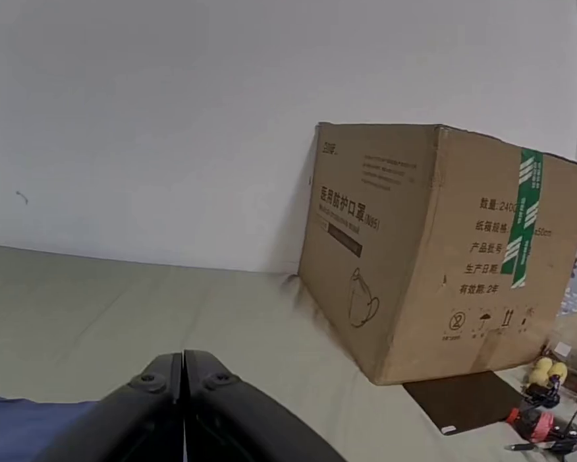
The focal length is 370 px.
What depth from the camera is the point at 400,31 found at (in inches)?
45.56

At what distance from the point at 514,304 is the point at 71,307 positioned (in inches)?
39.49

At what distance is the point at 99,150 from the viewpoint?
1003 millimetres

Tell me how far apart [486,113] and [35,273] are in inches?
65.29

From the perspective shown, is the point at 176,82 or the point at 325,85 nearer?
the point at 176,82

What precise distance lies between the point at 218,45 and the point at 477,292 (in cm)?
94.7

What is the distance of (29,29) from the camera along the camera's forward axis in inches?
32.67

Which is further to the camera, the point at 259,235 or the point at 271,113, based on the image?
the point at 259,235

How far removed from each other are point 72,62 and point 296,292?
968mm

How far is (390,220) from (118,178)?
785mm

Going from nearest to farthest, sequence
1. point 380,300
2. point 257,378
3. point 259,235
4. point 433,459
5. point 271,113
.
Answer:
1. point 433,459
2. point 257,378
3. point 380,300
4. point 271,113
5. point 259,235

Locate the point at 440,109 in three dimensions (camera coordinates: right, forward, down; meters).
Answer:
(0.573, 1.277, -0.418)

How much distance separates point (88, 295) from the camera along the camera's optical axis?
82.3 cm

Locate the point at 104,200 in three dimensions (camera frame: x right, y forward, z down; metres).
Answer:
(-0.560, 1.046, -0.088)

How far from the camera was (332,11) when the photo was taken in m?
1.08

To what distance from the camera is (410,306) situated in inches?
26.91

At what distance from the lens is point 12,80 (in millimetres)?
859

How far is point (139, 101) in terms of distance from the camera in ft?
3.27

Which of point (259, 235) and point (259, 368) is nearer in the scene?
point (259, 368)

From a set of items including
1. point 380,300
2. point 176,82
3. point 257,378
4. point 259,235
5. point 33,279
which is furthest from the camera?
point 259,235

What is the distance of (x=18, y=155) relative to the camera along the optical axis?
0.93 metres

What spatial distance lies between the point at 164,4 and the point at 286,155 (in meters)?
0.60

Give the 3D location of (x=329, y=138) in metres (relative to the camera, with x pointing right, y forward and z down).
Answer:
(0.127, 1.087, -0.269)
